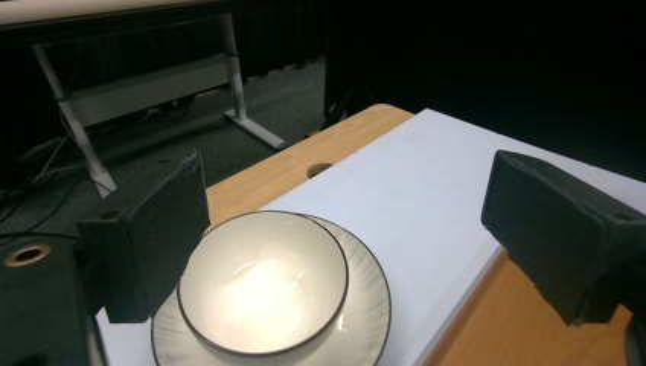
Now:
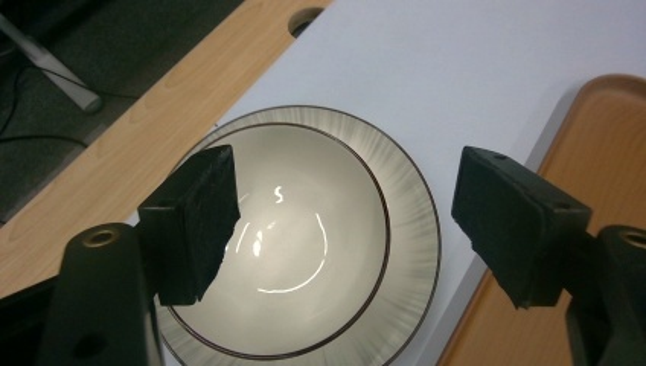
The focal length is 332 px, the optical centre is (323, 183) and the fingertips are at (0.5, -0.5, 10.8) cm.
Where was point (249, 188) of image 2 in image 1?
[254, 258]
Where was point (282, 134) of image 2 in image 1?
[286, 218]
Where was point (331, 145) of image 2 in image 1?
[317, 230]
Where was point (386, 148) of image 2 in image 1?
[360, 251]
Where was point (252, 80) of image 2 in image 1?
[272, 200]
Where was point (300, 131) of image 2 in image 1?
[299, 218]
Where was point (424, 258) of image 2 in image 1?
[377, 334]
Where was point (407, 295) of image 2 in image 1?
[360, 362]
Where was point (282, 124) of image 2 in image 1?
[288, 211]
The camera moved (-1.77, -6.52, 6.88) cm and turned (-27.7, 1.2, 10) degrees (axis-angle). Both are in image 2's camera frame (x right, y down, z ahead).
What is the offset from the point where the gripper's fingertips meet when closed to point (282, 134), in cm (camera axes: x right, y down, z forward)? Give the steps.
Same point in image 1: (286, 218)
Lens distortion: small
Corrected for the turn = (286, 218) rotated by (27.7, -1.2, -10) degrees = (268, 59)
Shift in y = 59 − 134 = -75 px
Pixels from centre = 59 − 183 = -124 px
Depth = (focal length × move down − pixels from centre × move ahead) ÷ shift = (332 × (-6.52) − (-124) × 6.88) ÷ (-75) = (-2164.64 − (-853.12)) ÷ (-75) = -1311.52 ÷ (-75) = 17.5 cm
Right of the camera = (x − centre x) × depth ÷ focal length = (282 − 323) × 17.5 ÷ 332 = -2.2 cm
Down from the camera = (y − centre y) × depth ÷ focal length = (134 − 183) × 17.5 ÷ 332 = -2.6 cm
Offset = (right, down, depth) − fingertips = (-2.2, -2.6, 17.5) − (0.5, -0.5, 10.8) = (-2.7, -2.1, 6.7) cm
Between the fingers? no
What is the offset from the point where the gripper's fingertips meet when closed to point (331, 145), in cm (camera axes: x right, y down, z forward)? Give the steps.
Same point in image 1: (317, 230)
Lens distortion: small
Corrected for the turn = (317, 230) rotated by (27.7, -1.2, -10) degrees = (303, 66)
Shift in y = 66 − 145 = -79 px
Pixels from centre = 66 − 183 = -117 px
Depth = (focal length × move down − pixels from centre × move ahead) ÷ shift = (332 × (-6.52) − (-117) × 6.88) ÷ (-79) = (-2164.64 − (-804.96)) ÷ (-79) = -1359.68 ÷ (-79) = 17.2 cm
Right of the camera = (x − centre x) × depth ÷ focal length = (331 − 323) × 17.2 ÷ 332 = 0.4 cm
Down from the camera = (y − centre y) × depth ÷ focal length = (145 − 183) × 17.2 ÷ 332 = -2.0 cm
Offset = (right, down, depth) − fingertips = (0.4, -2.0, 17.2) − (0.5, -0.5, 10.8) = (-0.1, -1.5, 6.4) cm
Between the fingers? no
